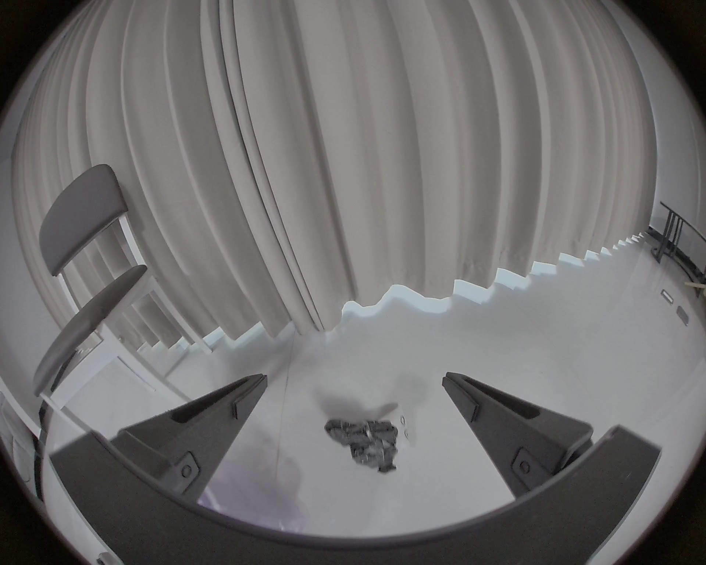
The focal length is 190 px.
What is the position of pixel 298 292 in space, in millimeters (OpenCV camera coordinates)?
(-160, 29, 548)

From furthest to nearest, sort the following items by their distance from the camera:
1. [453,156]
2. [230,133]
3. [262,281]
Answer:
[262,281] → [453,156] → [230,133]

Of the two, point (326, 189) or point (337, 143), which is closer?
point (337, 143)

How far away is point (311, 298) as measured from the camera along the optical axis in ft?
1.782

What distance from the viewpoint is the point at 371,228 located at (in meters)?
0.507

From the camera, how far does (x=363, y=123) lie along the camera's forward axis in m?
0.363

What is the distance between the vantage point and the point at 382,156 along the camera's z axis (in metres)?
0.415

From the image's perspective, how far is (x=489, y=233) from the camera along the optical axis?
0.484 metres

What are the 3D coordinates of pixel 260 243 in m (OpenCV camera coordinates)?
(-0.233, -0.101, 0.447)

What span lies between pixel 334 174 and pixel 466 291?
598mm

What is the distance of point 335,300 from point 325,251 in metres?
0.158

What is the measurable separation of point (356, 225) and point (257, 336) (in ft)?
1.835

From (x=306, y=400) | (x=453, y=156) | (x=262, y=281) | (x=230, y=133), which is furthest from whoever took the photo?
(x=262, y=281)

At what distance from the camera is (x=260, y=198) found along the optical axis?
394mm

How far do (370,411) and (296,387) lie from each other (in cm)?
21.8

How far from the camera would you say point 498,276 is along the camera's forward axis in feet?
2.086

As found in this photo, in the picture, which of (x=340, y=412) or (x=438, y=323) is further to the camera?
(x=438, y=323)

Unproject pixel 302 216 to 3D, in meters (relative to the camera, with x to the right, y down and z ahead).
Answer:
(-0.119, -0.158, 0.430)

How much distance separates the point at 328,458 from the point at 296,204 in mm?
573

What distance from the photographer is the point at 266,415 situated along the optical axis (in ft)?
1.372

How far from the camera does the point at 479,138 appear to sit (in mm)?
359

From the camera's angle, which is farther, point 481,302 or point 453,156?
point 481,302

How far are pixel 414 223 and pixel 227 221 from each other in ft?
1.690
